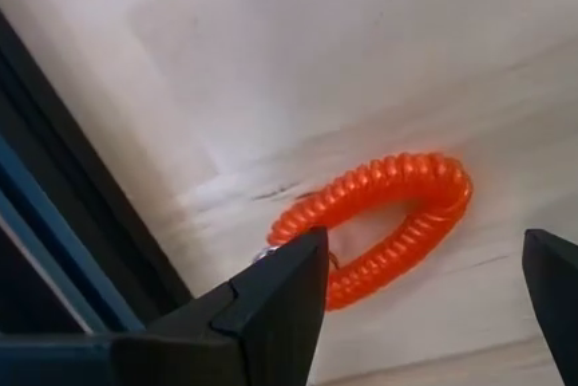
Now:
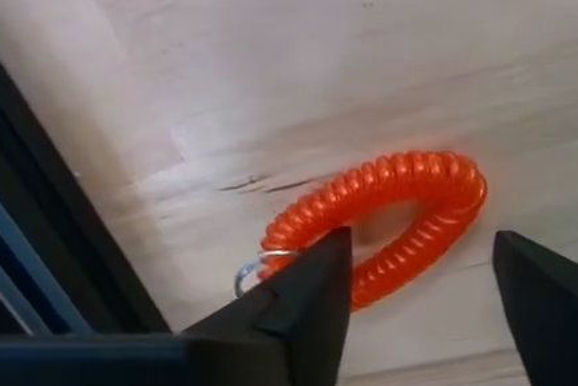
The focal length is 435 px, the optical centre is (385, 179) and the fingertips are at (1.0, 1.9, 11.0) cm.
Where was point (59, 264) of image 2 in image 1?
[116, 273]
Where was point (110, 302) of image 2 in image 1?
[161, 306]
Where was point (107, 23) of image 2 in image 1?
[146, 54]
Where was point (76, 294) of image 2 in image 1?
[131, 299]
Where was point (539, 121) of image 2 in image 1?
[538, 120]
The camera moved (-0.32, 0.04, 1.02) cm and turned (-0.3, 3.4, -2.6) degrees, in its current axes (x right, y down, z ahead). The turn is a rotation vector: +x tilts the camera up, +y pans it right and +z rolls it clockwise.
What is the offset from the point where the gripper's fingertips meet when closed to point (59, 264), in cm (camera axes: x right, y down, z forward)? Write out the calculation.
In image 1: (116, 273)
Lens distortion: small
Without the rotation = (116, 273) rotated by (0.3, -3.4, 2.6) degrees = (75, 261)
Parallax in x = 75 − 59 = 16 px
Pixels from centre = 75 − 385 = -310 px
Depth = (focal length × move right − pixels from centre × move ahead) / parallax = (435 × (-0.32) − (-310) × 1.02) / 16 = (-139.2 − (-316.2)) / 16 = 177 / 16 = 11.1 cm
Right of the camera = (x − centre x) × depth / focal length = (59 − 385) × 11.1 / 435 = -8.3 cm
Down from the camera = (y − centre y) × depth / focal length = (264 − 179) × 11.1 / 435 = 2.2 cm
Offset = (right, down, depth) − fingertips = (-8.3, 2.2, 11.1) − (1.0, 1.9, 11.0) = (-9.3, 0.3, 0.1) cm
Between the fingers? no
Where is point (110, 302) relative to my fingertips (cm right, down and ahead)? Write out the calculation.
In image 1: (161, 306)
Lens distortion: small, but the point shifts too little to triangulate reliably
Depth by eye ≈ 12.1 cm
Right of the camera = (x − centre x) × depth / focal length = (110 − 385) × 12.1 / 435 = -7.6 cm
Down from the camera = (y − centre y) × depth / focal length = (302 − 179) × 12.1 / 435 = 3.4 cm
Offset = (right, down, depth) − fingertips = (-7.6, 3.4, 12.1) − (1.0, 1.9, 11.0) = (-8.6, 1.5, 1.1) cm
Between the fingers? no
